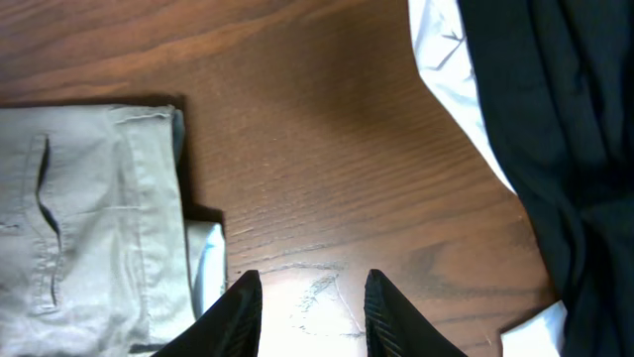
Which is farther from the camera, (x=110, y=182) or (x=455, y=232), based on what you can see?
(x=110, y=182)

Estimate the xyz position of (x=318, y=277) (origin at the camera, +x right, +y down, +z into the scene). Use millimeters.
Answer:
(3, 73, 234)

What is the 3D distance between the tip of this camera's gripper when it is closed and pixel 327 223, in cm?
13.8

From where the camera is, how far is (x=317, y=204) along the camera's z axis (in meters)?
0.23

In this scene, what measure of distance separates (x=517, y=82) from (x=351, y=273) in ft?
0.56

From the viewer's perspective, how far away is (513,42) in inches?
8.12

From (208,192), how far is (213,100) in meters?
0.07

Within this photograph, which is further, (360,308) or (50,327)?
(50,327)

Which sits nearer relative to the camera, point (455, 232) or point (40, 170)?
point (455, 232)

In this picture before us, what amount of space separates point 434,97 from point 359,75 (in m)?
0.06

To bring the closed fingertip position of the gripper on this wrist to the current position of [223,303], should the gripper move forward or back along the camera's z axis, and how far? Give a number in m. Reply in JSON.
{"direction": "back", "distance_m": 0.024}

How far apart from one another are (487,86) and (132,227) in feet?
0.90

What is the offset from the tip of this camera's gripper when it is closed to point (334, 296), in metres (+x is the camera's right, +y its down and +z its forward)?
(0.015, 0.051, 0.138)

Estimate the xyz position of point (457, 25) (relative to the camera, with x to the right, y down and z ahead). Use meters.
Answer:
(0.096, -0.102, 0.214)

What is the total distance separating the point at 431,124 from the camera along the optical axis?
0.737 ft

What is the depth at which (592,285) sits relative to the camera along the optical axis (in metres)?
0.20

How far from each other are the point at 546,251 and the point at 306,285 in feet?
0.54

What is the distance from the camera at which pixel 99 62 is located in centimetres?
24.5

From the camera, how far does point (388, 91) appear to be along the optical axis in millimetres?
227

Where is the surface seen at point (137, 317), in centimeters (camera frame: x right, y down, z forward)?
(-13.6, 10.8, 24.5)

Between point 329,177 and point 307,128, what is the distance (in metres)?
0.04

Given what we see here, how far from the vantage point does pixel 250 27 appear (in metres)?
0.23

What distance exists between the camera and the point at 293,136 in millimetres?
233

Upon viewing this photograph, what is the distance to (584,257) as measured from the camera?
0.20 meters

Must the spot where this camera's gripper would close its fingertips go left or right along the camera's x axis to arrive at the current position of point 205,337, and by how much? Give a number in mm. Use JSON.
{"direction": "left", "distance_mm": 20}
